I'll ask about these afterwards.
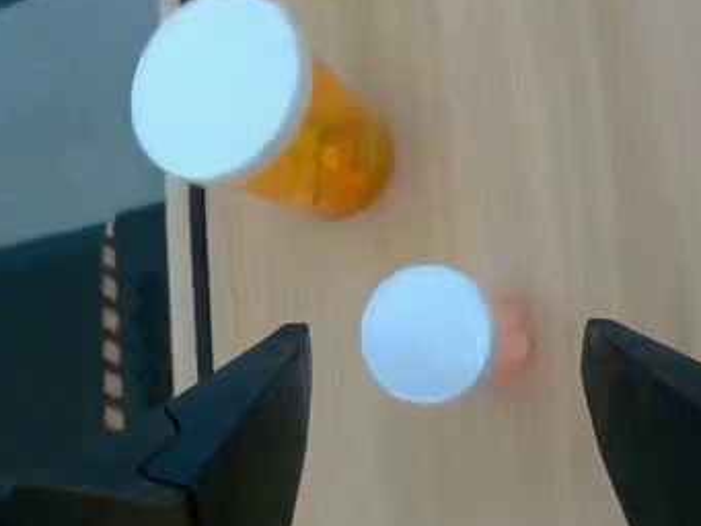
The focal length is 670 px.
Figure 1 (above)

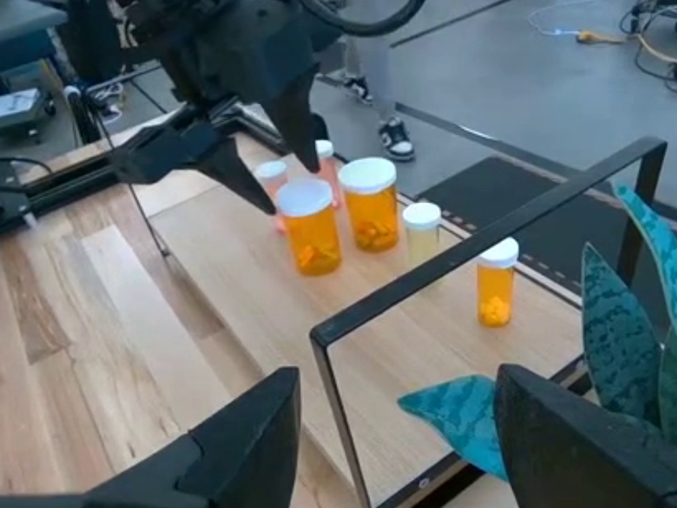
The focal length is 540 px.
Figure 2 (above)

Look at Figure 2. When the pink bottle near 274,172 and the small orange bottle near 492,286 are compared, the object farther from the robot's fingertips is the pink bottle.
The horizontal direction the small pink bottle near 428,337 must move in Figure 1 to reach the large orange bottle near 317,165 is left.
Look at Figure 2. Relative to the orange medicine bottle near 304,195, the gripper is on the right.
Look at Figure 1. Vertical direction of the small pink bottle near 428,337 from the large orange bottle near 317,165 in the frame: down
